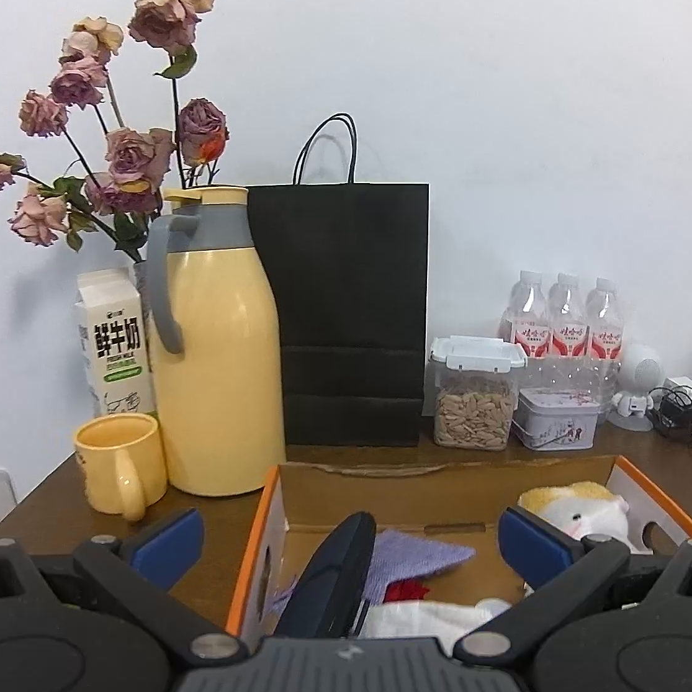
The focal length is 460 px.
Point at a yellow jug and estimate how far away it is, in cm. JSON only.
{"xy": [215, 319], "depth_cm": 41.3}
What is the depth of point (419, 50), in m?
0.527
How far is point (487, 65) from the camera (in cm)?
52.9
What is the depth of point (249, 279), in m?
0.434
